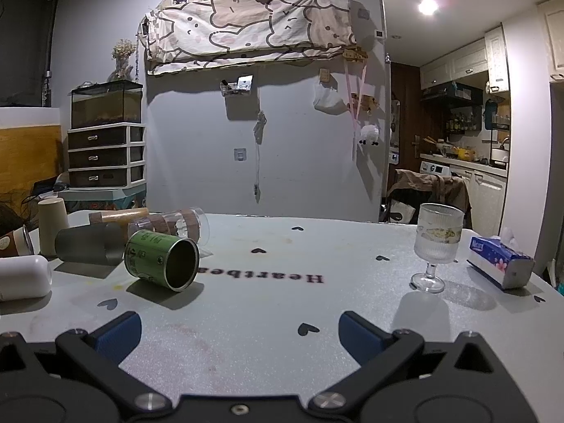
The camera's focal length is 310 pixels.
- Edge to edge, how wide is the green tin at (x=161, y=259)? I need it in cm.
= 6.7
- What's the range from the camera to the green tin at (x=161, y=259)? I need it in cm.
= 37.8
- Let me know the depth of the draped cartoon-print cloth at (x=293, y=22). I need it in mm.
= 1078
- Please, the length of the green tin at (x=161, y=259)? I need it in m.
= 0.107
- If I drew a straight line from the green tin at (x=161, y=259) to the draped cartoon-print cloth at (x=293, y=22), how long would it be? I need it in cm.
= 123.6
